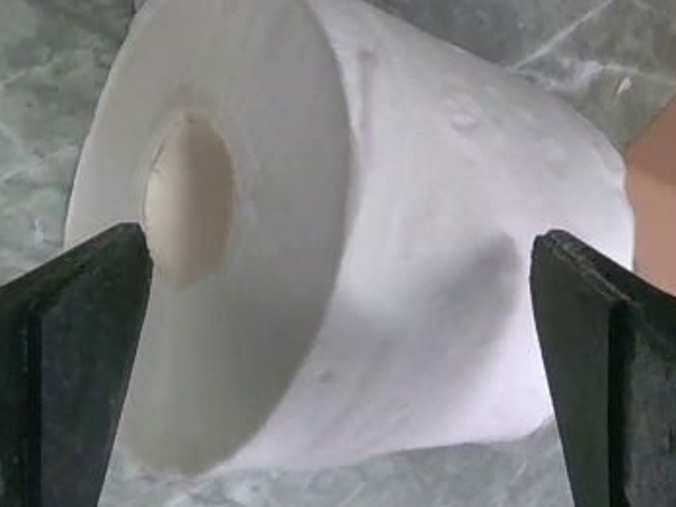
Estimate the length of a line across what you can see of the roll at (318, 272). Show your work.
Actual size ≈ 9.6 cm
Edges: (221, 471), (432, 40)
Size in the image = sqrt((432 - 221)^2 + (471 - 40)^2) = 480 px
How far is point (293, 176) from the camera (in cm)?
14.1
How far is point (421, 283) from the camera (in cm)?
14.2
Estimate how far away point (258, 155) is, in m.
0.150
